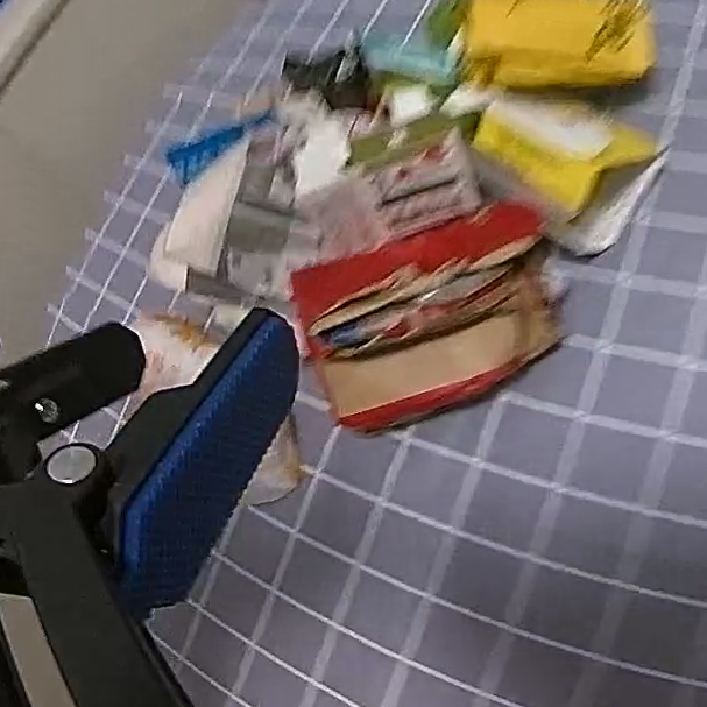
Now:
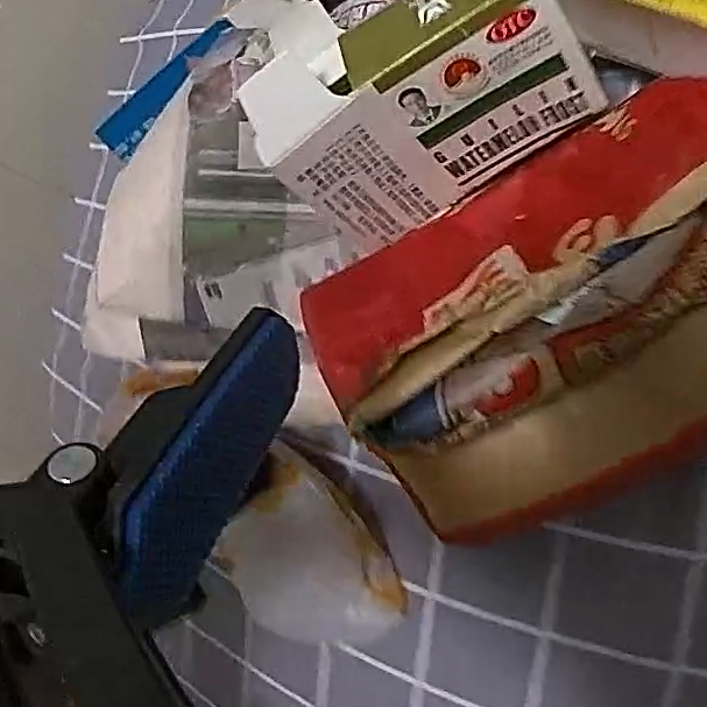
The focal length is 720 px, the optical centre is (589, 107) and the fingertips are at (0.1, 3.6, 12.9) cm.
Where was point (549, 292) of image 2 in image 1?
[424, 286]
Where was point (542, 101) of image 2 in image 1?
[442, 200]
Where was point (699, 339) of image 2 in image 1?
[493, 330]
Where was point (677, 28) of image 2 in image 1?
[518, 177]
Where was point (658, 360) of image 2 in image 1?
[471, 335]
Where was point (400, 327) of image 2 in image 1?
[346, 291]
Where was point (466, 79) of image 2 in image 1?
[406, 180]
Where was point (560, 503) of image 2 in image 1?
[408, 408]
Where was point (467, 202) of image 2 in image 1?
[394, 242]
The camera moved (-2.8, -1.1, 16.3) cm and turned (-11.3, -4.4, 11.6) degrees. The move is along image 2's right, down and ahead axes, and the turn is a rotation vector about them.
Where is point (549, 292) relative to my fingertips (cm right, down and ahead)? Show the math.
Match in image 1: (424, 286)
Lens distortion: too large to triangulate
Depth by eye ≈ 15.5 cm
Right of the camera = (x - centre x) * depth / focal length = (549 - 589) * 15.5 / 720 = -0.9 cm
Down from the camera = (y - centre y) * depth / focal length = (292 - 107) * 15.5 / 720 = 4.0 cm
Offset = (right, down, depth) - fingertips = (-0.9, 4.0, 15.5) - (0.1, 3.6, 12.9) = (-1.0, 0.4, 2.6) cm
Between the fingers? no
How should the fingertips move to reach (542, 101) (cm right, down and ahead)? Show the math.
Match in image 1: (442, 200)
Lens distortion: too large to triangulate
Depth by eye ≈ 17.6 cm
Right of the camera = (x - centre x) * depth / focal length = (542 - 589) * 17.6 / 720 = -1.1 cm
Down from the camera = (y - centre y) * depth / focal length = (101 - 107) * 17.6 / 720 = -0.1 cm
Offset = (right, down, depth) - fingertips = (-1.1, -0.1, 17.6) - (0.1, 3.6, 12.9) = (-1.2, -3.7, 4.7) cm
Between the fingers? no
